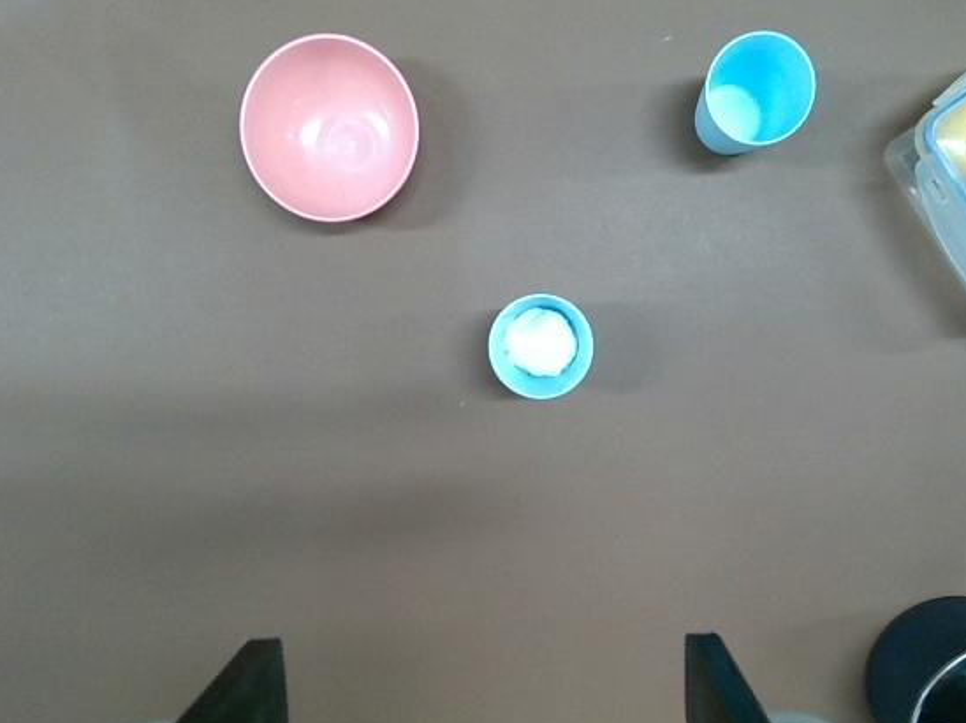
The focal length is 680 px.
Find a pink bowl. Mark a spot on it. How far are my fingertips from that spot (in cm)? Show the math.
Where the fingertips would meet: at (487, 644), depth ≈ 16.4 cm
Pink bowl: at (329, 113), depth ≈ 54.5 cm
Forward = object depth − fingertip depth = 54.5 − 16.4 = 38.1 cm
Right of the fingertips ≈ -15.2 cm
Down from the fingertips ≈ -28.8 cm
Total distance = √(forward² + right² + down²) = √(38.1² + (-15.2)² + (-28.8)²) = 50.1 cm
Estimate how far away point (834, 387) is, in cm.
58.0
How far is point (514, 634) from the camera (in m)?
0.616
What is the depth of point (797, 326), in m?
0.574
